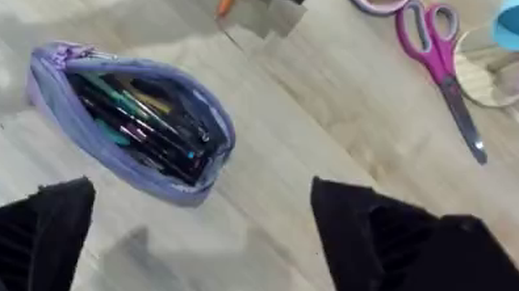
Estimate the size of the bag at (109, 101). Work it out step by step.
Actual size ≈ 20.2 cm
Edges: (32, 58), (222, 165)
Apparent size = √((222 − 32)² + (165 − 58)²) = 218 px
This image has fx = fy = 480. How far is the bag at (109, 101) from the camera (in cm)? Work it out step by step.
Distance from the camera = focal length × actual size / apparent size = 480 × 20.2 / 218 = 44.5 cm
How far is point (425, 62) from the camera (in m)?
0.56
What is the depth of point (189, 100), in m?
0.45
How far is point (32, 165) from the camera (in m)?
0.49
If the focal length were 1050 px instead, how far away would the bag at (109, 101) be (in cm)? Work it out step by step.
Distance from the camera = focal length × actual size / apparent size = 1050 × 20.2 / 218 = 97.3 cm
